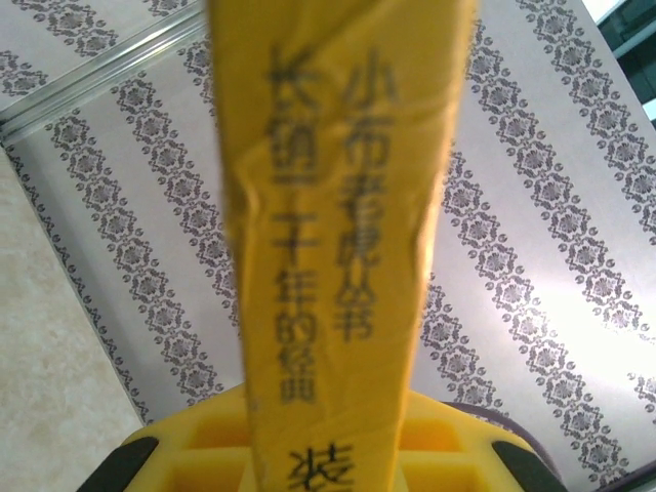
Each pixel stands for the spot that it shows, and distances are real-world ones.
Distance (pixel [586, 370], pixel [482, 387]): 6.9 inches
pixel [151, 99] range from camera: 27.1 inches
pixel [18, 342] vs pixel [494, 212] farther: Pixel [494, 212]
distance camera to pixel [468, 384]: 26.2 inches
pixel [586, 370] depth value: 26.0 inches
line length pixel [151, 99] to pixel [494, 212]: 24.1 inches
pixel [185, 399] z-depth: 26.8 inches
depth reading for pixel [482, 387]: 26.2 inches
